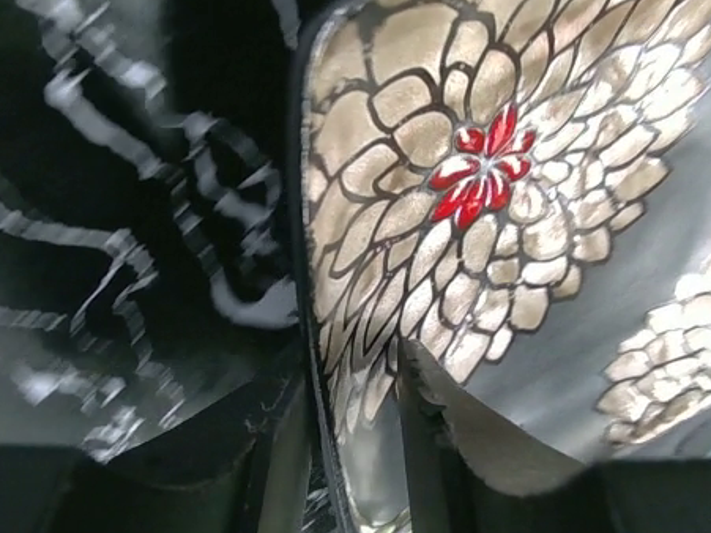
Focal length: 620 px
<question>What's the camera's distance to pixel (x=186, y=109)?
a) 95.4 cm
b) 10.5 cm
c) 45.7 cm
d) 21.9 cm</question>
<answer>b</answer>
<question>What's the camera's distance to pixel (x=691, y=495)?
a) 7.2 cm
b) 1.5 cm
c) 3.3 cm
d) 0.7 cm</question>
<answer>c</answer>
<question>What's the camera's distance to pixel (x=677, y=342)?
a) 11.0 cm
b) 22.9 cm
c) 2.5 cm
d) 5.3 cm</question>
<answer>b</answer>
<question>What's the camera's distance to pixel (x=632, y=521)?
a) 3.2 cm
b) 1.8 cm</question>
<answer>a</answer>
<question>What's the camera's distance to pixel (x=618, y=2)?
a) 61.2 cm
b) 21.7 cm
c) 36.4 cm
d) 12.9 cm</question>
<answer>d</answer>
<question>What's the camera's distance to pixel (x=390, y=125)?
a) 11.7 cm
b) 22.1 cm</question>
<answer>a</answer>
